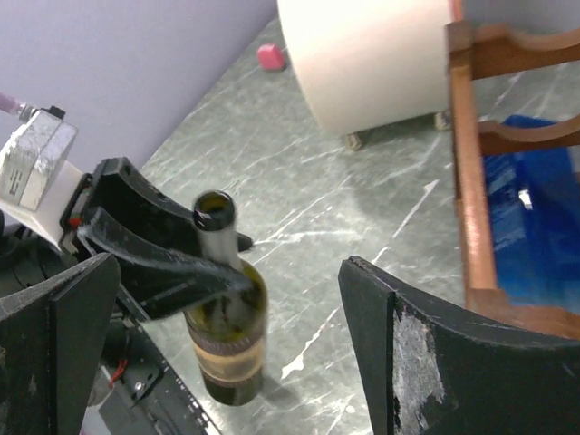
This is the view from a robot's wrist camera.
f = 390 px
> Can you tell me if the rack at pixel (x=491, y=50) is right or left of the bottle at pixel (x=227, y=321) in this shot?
right
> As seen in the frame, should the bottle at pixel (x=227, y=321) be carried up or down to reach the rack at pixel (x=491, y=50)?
up
